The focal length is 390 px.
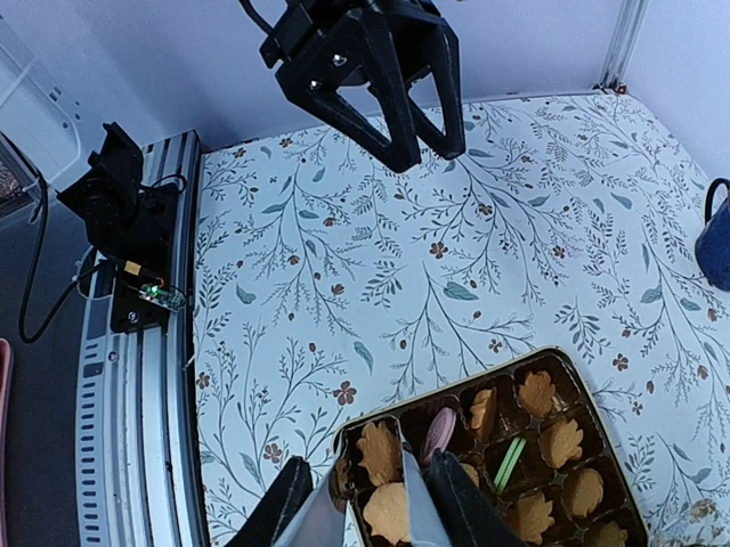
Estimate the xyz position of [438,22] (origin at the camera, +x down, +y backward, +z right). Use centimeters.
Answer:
(-14.6, -19.4, 4.2)

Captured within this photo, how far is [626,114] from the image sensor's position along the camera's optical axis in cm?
48.7

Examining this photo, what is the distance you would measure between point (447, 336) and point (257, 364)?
16.6 cm

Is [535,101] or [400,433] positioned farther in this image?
[535,101]

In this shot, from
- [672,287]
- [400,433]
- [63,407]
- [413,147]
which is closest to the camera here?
[413,147]

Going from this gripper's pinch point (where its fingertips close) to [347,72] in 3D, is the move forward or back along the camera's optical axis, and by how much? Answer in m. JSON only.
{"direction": "forward", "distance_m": 0.084}

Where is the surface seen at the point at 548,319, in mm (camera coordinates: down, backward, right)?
(44, -325, 164)

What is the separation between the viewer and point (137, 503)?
25.5cm

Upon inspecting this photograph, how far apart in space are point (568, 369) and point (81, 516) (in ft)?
1.442

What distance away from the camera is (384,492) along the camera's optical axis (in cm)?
21.5

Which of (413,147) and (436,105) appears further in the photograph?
(436,105)

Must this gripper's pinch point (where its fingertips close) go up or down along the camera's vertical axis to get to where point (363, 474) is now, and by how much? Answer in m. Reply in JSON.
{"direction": "down", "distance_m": 0.078}

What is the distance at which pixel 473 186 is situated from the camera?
16.37 inches

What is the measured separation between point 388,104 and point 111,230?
286 mm

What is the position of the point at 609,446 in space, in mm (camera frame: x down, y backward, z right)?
(120, -212, 166)

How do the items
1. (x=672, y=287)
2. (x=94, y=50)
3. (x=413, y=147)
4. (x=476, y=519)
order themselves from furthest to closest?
(x=94, y=50) → (x=672, y=287) → (x=413, y=147) → (x=476, y=519)

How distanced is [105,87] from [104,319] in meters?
0.327

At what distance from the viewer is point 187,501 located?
0.847 ft

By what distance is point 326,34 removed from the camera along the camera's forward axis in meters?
0.160

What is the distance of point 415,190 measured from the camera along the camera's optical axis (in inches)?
16.41

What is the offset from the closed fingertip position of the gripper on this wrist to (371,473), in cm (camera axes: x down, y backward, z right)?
(7.5, -12.8, 0.2)

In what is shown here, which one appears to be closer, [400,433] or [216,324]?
[400,433]

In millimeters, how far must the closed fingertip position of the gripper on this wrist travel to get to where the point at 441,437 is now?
159

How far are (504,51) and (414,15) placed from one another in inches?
16.89

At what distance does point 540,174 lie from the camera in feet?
1.380

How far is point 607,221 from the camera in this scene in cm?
37.9

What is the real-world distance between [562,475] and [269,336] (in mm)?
261
